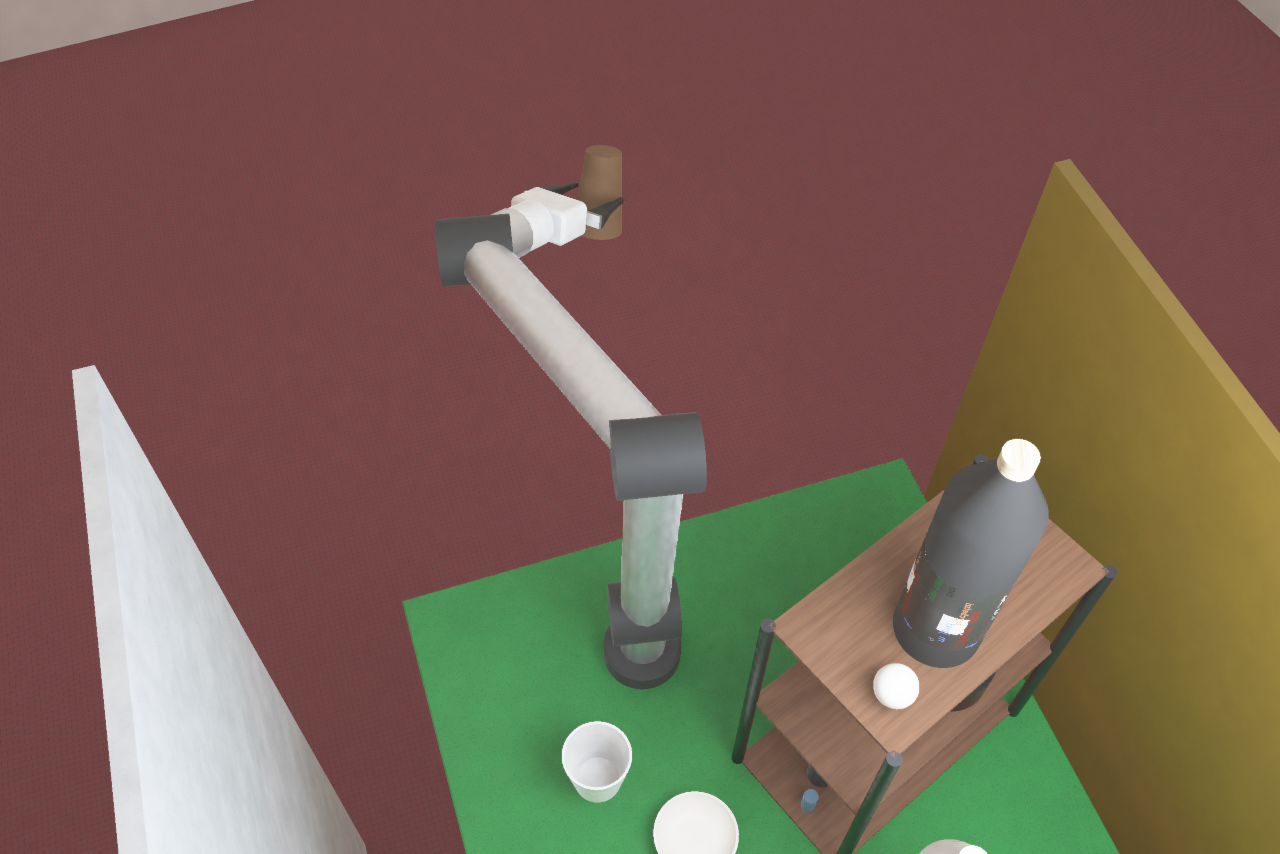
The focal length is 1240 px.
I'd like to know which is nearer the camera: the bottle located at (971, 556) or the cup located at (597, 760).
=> The bottle is the nearer one.
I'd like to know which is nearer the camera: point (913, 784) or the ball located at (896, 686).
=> The ball located at (896, 686) is the nearer one.
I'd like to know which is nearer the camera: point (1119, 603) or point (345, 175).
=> Point (1119, 603) is the nearer one.
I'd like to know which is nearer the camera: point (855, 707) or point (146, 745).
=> Point (146, 745) is the nearer one.
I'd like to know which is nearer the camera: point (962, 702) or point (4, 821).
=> Point (962, 702) is the nearer one.
